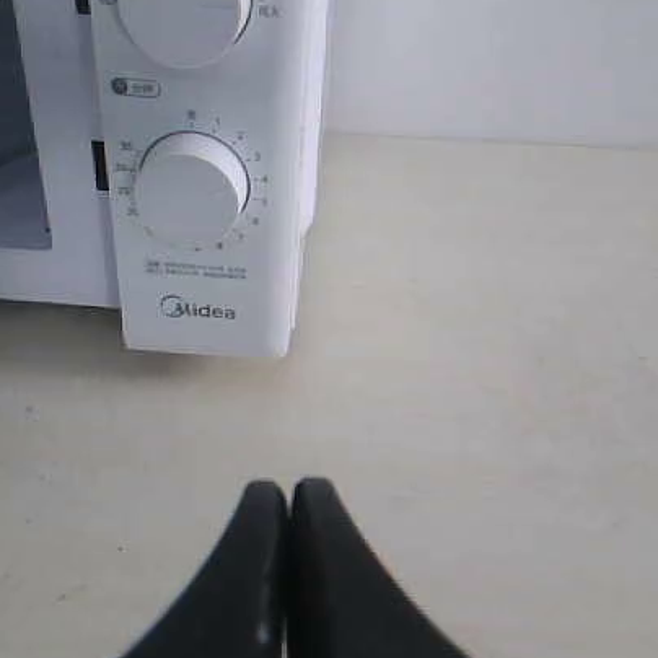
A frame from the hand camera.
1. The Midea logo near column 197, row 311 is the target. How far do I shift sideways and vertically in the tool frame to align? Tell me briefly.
Move 4.2 centimeters left and 5.2 centimeters down.
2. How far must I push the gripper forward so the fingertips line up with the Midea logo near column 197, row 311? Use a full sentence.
Measured along the approach axis, the fingertips are short of the Midea logo near column 197, row 311 by 24.8 centimeters.
